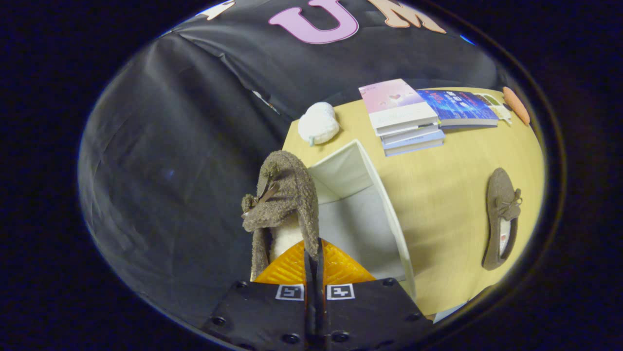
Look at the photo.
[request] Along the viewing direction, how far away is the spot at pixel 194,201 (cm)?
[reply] 42.0 cm
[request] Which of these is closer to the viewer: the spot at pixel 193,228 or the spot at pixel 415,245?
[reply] the spot at pixel 415,245
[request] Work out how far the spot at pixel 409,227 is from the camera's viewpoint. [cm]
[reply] 27.9 cm
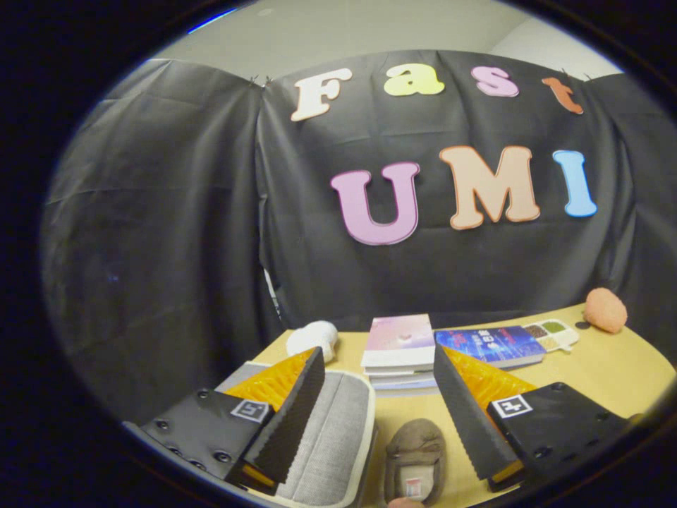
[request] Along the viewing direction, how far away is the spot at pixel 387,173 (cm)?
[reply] 77.9 cm
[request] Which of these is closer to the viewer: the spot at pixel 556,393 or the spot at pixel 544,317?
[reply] the spot at pixel 556,393
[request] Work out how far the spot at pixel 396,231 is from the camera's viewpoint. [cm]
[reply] 82.1 cm
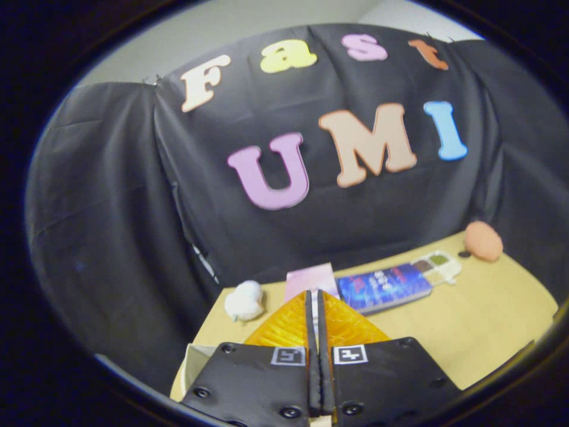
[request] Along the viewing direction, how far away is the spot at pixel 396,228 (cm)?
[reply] 78.5 cm
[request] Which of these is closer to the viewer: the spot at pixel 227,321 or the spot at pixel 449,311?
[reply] the spot at pixel 449,311
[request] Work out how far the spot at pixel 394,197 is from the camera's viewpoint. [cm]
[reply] 73.9 cm
